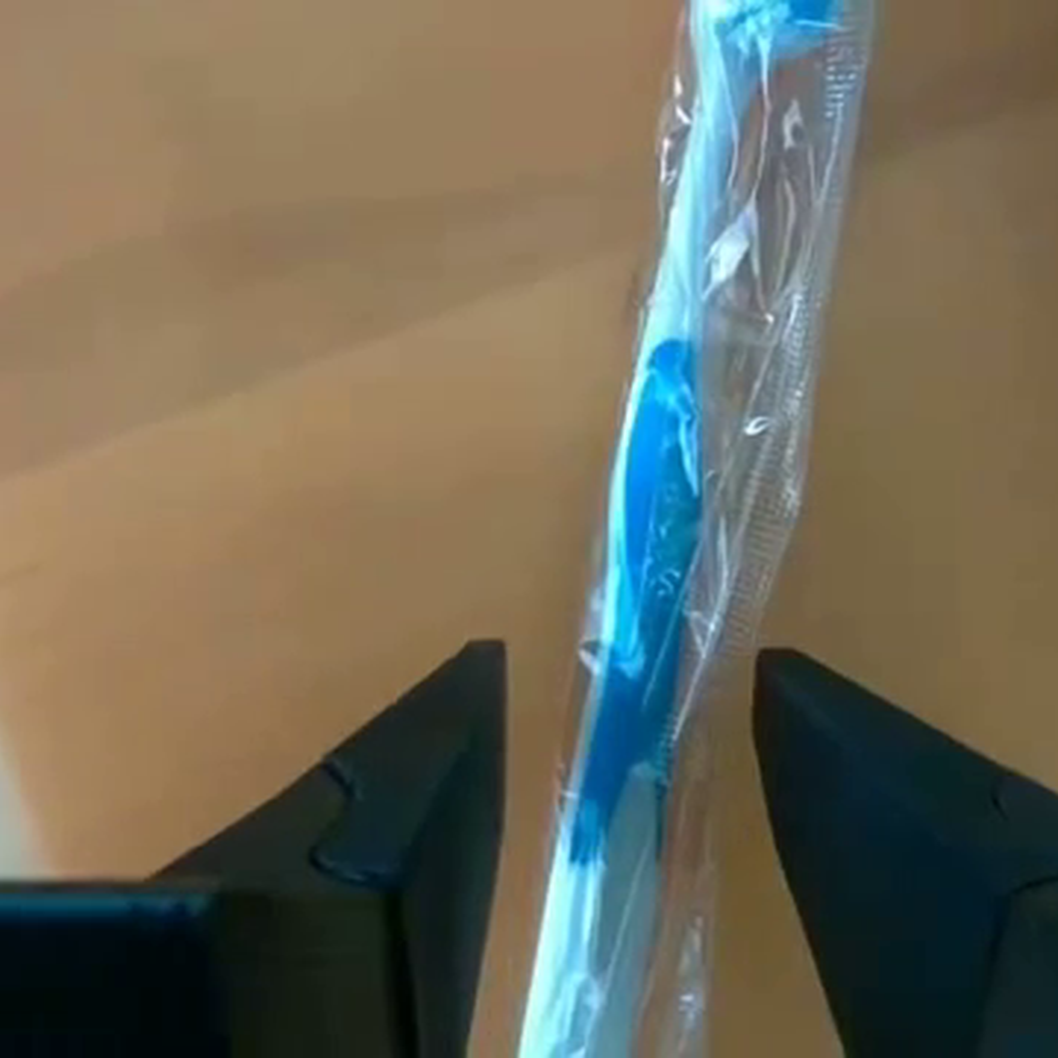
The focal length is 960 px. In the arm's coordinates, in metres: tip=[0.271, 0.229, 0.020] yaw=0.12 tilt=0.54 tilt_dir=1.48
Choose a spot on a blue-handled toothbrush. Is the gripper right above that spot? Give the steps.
Blue-handled toothbrush: at (648, 530)
Spot straight below the gripper: (619, 703)
Error right in the image ~ 0.004 m
Error up in the image ~ 0.021 m
Image right, in the arm's axes = (cos(yaw), sin(yaw)) = (cos(0.12), sin(0.12)) = (0.993, 0.120)
Image up, in the arm's axes = (-sin(yaw), cos(yaw)) = (-0.120, 0.993)
Move = error right * image right + error up * image up = 0.004 * (0.993, 0.120) + 0.021 * (-0.120, 0.993) = (0.001, 0.021) m
Target = tip + move = (0.271, 0.229) + (0.001, 0.021) = (0.272, 0.250) m
Length of the move = sqrt(0.001**2 + 0.021**2) = 0.021 m
Lined up (within 0.02 m)? 0.021 >= 0.02, so no
